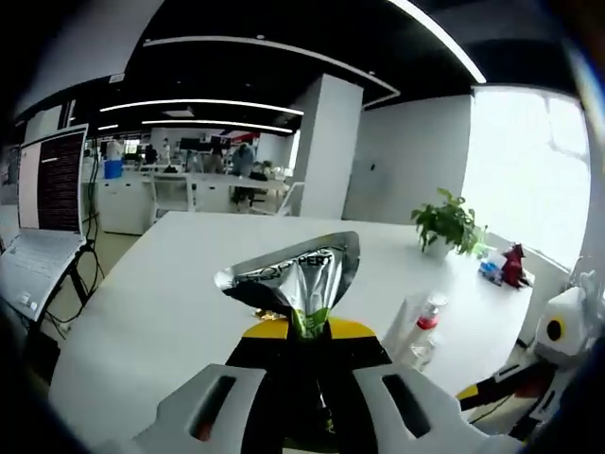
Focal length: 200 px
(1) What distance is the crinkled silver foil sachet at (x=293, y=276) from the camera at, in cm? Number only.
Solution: 11.8
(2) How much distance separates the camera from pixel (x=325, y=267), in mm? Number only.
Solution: 129
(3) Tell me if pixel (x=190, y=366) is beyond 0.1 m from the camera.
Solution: Yes.
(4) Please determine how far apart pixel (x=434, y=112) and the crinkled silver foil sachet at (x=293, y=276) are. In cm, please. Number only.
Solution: 320.9
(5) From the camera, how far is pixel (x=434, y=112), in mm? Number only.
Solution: 2111
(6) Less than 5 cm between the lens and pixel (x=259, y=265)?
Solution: No.
